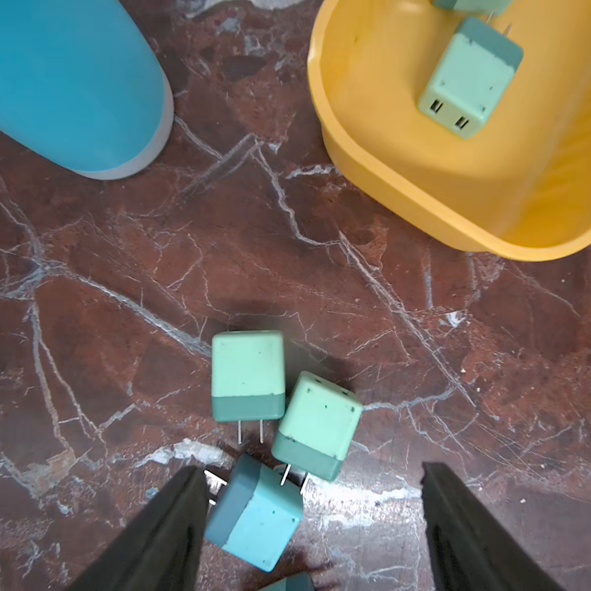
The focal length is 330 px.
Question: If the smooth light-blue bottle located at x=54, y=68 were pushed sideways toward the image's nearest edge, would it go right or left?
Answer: left

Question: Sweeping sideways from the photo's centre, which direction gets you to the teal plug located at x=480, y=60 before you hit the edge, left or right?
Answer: right

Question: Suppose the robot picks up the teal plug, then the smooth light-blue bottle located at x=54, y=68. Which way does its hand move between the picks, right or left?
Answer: left

